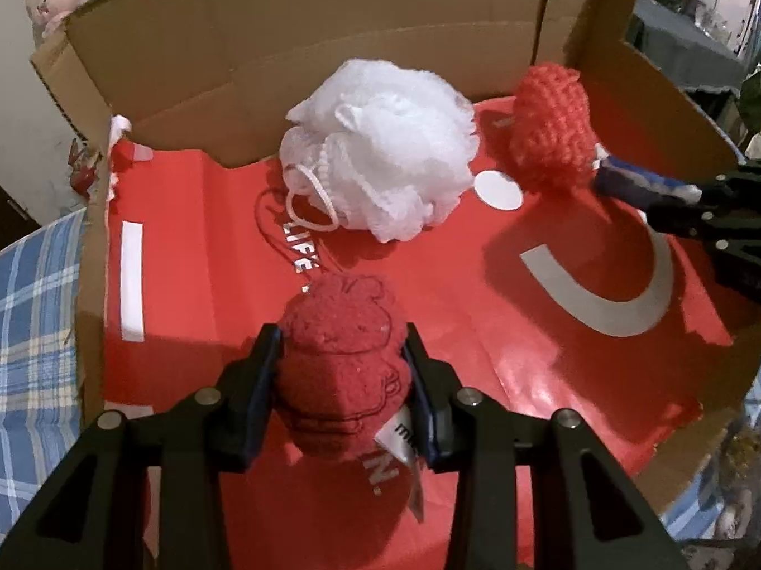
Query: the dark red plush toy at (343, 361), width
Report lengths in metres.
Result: about 0.037m
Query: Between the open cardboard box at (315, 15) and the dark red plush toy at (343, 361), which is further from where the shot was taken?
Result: the open cardboard box
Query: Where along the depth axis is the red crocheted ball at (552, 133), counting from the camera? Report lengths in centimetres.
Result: about 15.5cm
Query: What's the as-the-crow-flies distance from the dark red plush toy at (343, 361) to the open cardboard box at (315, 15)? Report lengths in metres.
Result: about 0.156m
